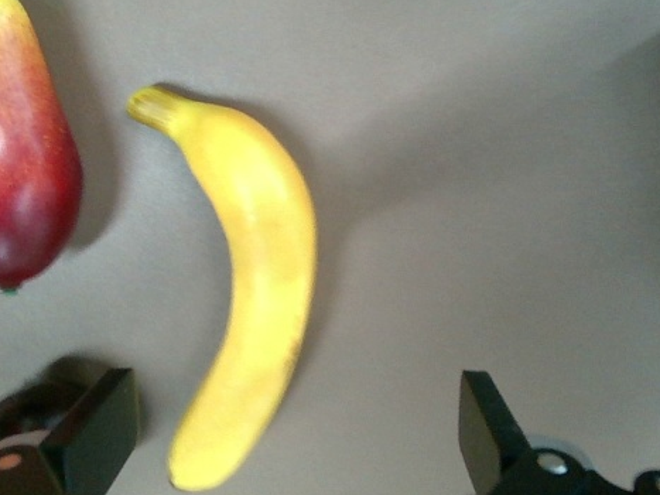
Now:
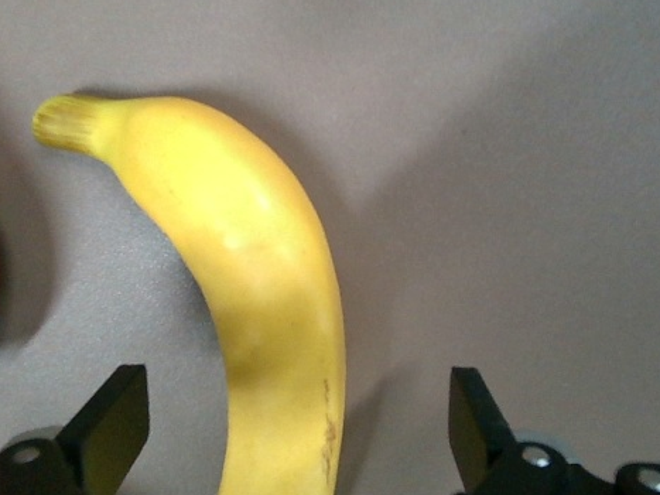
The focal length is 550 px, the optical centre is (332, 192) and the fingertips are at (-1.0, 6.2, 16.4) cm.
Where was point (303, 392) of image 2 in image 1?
[281, 323]
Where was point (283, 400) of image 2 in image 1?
[267, 324]
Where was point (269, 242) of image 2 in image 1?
[281, 223]
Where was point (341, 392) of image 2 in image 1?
[305, 326]
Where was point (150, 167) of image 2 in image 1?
[212, 158]
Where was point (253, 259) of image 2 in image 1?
[268, 230]
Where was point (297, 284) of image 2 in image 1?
[293, 253]
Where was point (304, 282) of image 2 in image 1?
[298, 251]
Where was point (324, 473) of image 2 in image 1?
[285, 372]
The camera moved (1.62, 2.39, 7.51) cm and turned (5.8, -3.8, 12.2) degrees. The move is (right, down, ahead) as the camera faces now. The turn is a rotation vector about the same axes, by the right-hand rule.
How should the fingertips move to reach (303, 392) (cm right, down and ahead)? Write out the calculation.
In image 1: (281, 323)
Lens distortion: small
Corrected for the turn = (281, 323) rotated by (-5.8, 3.8, -12.2) degrees = (352, 387)
Disparity in x = 352 - 303 = 49 px
Pixels from centre = 352 - 332 = 20 px
Depth = (focal length × move right - pixels from centre × move ahead) / disparity = (550 × 1.62 - 20 × 7.51) / 49 = (891 - 150.2) / 49 = 740.8 / 49 = 15.1 cm
Right of the camera = (x - centre x) × depth / focal length = (303 - 332) × 15.1 / 550 = -0.8 cm
Down from the camera = (y - centre y) × depth / focal length = (392 - 192) × 15.1 / 550 = 5.5 cm
Offset = (right, down, depth) - fingertips = (-0.8, 5.5, 15.1) - (-1.0, 6.2, 16.4) = (0.2, -0.7, -1.3) cm
Would closing now pinch that exact spot? yes
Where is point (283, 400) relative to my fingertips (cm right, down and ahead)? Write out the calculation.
In image 1: (267, 324)
Lens distortion: small
Corrected for the turn = (267, 324) rotated by (-5.8, 3.8, -12.2) degrees = (338, 391)
Disparity in x = 338 - 283 = 55 px
Pixels from centre = 338 - 332 = 6 px
Depth = (focal length × move right - pixels from centre × move ahead) / disparity = (550 × 1.62 - 6 × 7.51) / 55 = (891 - 45.06) / 55 = 845.94 / 55 = 15.4 cm
Right of the camera = (x - centre x) × depth / focal length = (283 - 332) × 15.4 / 550 = -1.4 cm
Down from the camera = (y - centre y) × depth / focal length = (400 - 192) × 15.4 / 550 = 5.8 cm
Offset = (right, down, depth) - fingertips = (-1.4, 5.8, 15.4) - (-1.0, 6.2, 16.4) = (-0.4, -0.4, -1.0) cm
Would closing now pinch that exact spot? yes
